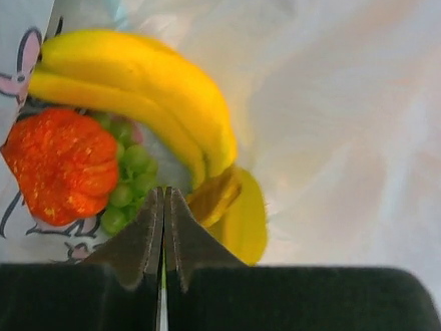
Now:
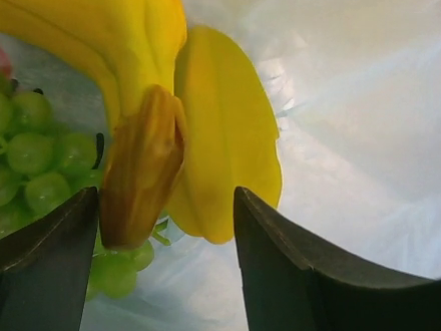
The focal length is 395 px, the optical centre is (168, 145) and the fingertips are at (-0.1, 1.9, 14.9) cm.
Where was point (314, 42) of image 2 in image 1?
[287, 182]
